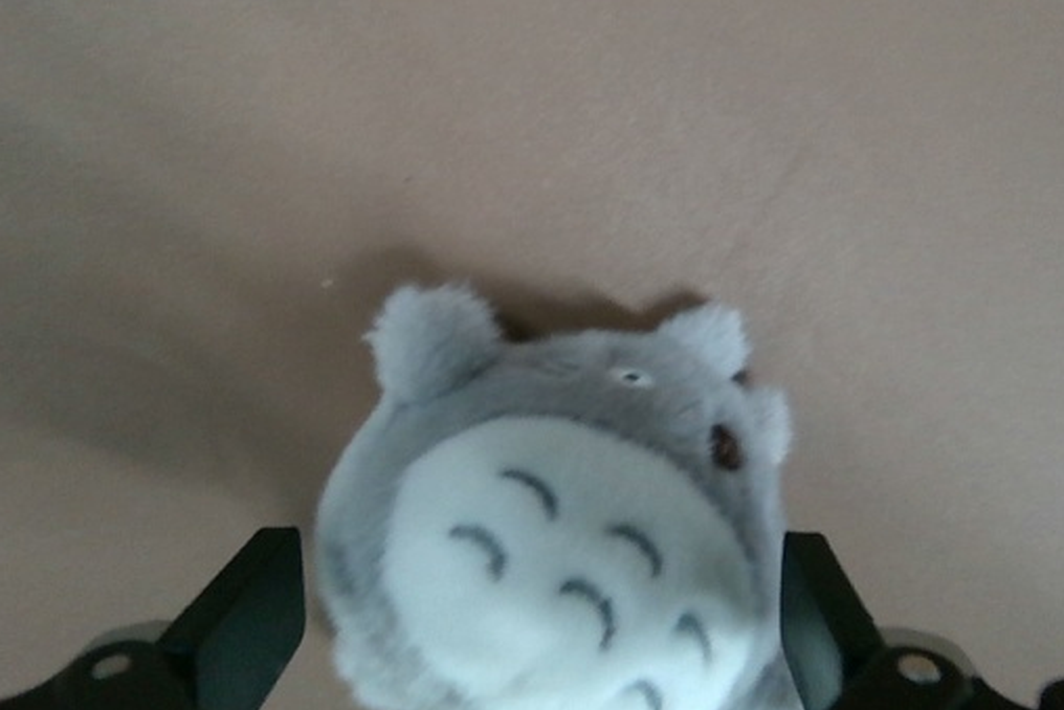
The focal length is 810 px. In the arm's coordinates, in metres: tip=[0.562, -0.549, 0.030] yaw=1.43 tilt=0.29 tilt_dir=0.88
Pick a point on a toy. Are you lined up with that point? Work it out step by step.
Toy: at (556, 556)
Spot straight below the gripper: (542, 577)
Offset right in the image ≈ 0.000 m
Offset up in the image ≈ 0.014 m
Image right, in the arm's axes = (cos(yaw), sin(yaw)) = (cos(1.43), sin(1.43)) = (0.140, 0.990)
Image up, in the arm's axes = (-sin(yaw), cos(yaw)) = (-0.990, 0.140)
Move = offset right * image right + offset up * image up = 0.000 * (0.140, 0.990) + 0.014 * (-0.990, 0.140) = (-0.014, 0.002) m
Goal = tip + move = (0.562, -0.549) + (-0.014, 0.002) = (0.548, -0.547) m
Distance to move = sqrt((-0.014)^2 + 0.002^2) = 0.014 m
Lined up (within 0.02 m)? 0.014 < 0.02, so yes
